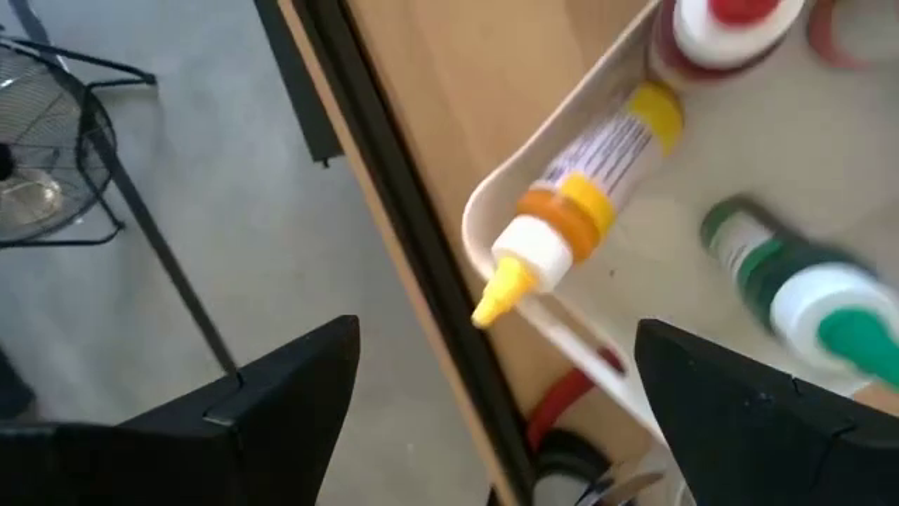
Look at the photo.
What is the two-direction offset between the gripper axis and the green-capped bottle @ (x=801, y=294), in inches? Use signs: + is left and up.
-3.5, 0.1
